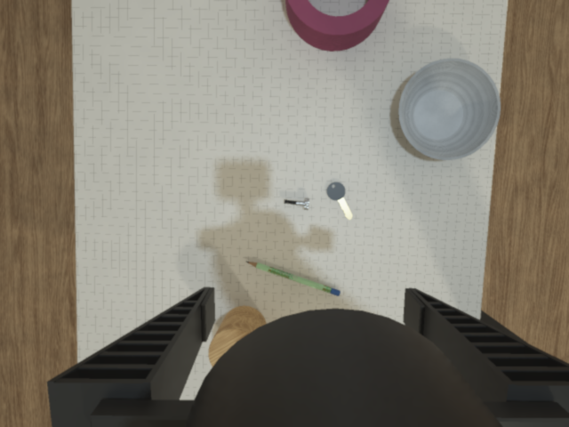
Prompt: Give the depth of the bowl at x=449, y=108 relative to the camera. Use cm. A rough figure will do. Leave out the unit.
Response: 42

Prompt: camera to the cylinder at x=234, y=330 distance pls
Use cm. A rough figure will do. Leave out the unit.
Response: 38

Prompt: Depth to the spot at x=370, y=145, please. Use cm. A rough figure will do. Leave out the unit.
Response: 43

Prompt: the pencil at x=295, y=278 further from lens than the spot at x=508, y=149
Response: No.

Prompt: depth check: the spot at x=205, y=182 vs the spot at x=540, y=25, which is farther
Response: spot at x=540, y=25

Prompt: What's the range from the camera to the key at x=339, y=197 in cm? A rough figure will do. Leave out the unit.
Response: 43

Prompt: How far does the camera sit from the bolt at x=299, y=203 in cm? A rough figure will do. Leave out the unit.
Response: 43

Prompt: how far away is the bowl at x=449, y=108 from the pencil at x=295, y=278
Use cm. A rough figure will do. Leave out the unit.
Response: 27

